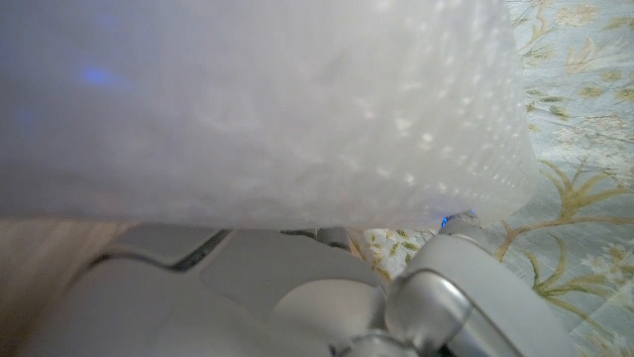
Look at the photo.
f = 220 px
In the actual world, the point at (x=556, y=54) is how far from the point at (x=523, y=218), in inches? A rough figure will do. roughly 16 in
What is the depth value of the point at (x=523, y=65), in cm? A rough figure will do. Roughly 56 cm from the viewpoint.
